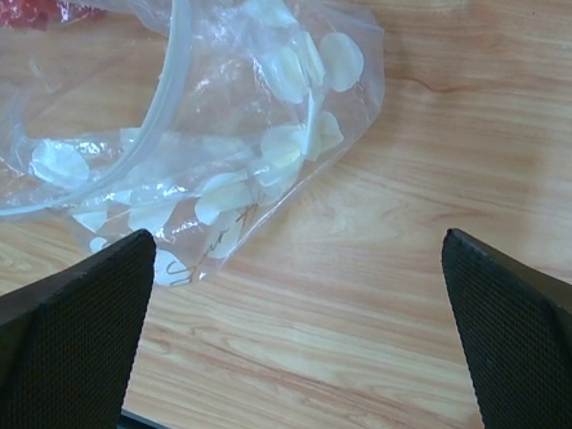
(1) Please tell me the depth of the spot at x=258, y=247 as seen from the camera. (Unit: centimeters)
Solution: approximately 31.0 centimeters
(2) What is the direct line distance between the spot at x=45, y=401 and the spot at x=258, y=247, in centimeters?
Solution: approximately 22.0 centimeters
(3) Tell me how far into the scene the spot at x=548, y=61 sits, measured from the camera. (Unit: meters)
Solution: approximately 0.234 meters
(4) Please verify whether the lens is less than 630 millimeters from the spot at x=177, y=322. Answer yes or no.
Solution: yes
